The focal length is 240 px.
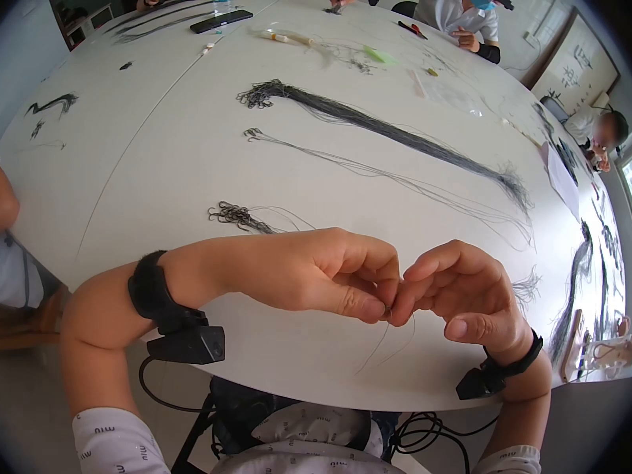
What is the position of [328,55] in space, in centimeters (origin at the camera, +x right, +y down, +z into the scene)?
(3.0, -34.6, 36.6)

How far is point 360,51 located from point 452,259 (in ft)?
1.542

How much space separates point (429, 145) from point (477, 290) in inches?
10.17

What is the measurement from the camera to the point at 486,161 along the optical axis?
13.47 inches

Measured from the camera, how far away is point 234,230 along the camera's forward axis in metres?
0.247

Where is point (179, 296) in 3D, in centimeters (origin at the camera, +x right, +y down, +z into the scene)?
(-9.5, 4.2, 14.5)

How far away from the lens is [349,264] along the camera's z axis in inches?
5.92

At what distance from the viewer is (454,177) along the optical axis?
310mm

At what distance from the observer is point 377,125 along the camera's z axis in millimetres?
319

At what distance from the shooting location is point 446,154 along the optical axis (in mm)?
325

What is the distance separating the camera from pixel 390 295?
15.0 centimetres

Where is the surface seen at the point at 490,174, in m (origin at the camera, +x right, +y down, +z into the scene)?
(0.307, -0.108, 0.331)

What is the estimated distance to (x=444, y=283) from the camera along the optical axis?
0.502ft

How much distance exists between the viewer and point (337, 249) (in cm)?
14.2
